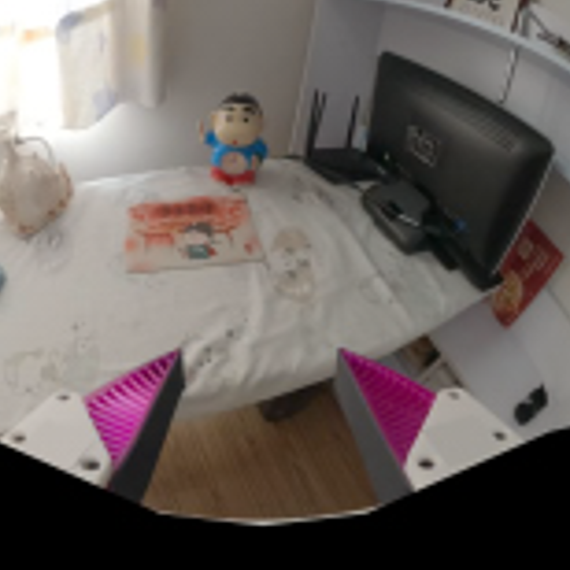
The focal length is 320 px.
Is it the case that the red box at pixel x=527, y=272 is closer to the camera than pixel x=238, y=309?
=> No.
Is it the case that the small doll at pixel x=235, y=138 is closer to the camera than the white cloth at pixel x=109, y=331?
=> No.
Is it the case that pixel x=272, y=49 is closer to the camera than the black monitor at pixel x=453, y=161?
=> No.
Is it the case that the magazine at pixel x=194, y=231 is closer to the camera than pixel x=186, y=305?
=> No.
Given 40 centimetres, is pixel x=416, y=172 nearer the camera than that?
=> No.
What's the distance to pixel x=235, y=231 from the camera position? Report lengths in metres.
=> Pixel x=235, y=231 sits about 0.641 metres away.
